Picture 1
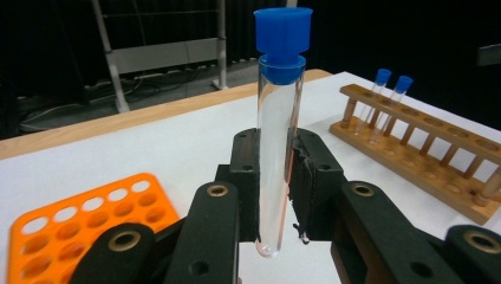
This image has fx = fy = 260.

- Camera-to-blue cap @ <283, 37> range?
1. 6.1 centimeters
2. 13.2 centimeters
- 1. 6.1 centimeters
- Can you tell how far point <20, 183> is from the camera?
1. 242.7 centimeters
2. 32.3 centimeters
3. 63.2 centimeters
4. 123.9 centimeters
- 2. 32.3 centimeters
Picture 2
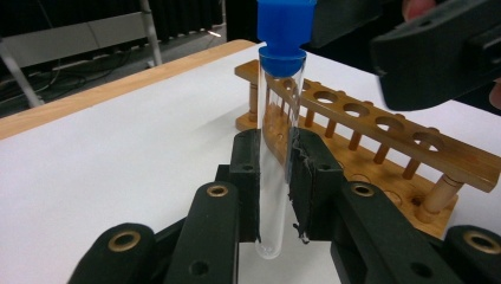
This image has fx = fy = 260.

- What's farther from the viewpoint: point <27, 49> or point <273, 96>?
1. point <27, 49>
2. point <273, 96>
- 1. point <27, 49>
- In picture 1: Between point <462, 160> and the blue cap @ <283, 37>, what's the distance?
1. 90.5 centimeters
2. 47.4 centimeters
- 2. 47.4 centimeters
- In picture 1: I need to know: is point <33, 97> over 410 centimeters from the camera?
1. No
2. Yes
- 1. No
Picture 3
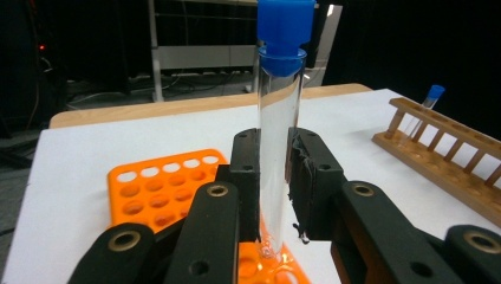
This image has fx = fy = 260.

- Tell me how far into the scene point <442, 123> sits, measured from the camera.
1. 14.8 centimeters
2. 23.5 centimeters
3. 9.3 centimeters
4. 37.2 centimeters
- 4. 37.2 centimeters
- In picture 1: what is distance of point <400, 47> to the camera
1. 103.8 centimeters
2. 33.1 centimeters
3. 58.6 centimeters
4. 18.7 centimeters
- 1. 103.8 centimeters
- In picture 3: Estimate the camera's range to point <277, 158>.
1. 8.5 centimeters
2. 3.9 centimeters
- 1. 8.5 centimeters
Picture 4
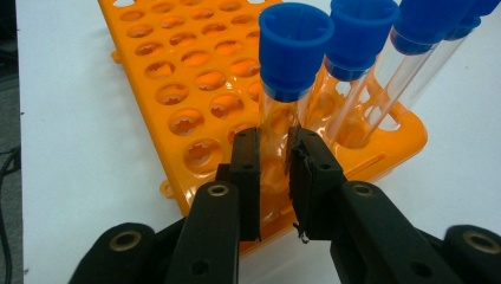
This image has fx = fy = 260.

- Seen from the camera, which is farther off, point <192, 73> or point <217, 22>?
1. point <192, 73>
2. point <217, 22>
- 2. point <217, 22>
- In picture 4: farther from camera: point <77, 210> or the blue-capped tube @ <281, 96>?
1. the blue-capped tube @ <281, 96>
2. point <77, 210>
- 2. point <77, 210>
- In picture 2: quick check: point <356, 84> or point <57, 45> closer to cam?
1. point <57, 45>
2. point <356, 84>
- 2. point <356, 84>
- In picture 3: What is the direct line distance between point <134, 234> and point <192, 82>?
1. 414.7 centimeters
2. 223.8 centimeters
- 2. 223.8 centimeters
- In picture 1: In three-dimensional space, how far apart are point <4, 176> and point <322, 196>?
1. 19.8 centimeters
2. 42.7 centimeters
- 2. 42.7 centimeters
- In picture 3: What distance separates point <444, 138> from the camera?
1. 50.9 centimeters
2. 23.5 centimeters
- 1. 50.9 centimeters
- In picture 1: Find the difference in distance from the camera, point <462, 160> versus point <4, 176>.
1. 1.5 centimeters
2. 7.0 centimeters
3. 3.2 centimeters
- 2. 7.0 centimeters
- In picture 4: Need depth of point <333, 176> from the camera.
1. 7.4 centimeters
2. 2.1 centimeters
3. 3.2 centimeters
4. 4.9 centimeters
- 1. 7.4 centimeters
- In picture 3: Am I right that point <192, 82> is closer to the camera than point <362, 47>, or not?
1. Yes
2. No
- 2. No
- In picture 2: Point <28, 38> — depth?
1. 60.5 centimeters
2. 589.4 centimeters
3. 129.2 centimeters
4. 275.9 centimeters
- 3. 129.2 centimeters
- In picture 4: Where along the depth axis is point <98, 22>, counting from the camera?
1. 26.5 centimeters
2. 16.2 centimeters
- 1. 26.5 centimeters
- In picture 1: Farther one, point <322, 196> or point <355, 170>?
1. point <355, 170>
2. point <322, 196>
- 1. point <355, 170>
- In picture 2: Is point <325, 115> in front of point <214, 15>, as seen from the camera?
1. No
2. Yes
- 2. Yes
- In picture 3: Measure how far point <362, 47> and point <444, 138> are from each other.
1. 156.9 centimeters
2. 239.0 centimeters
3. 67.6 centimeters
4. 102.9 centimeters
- 4. 102.9 centimeters
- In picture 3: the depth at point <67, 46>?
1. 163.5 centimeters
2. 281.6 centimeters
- 1. 163.5 centimeters
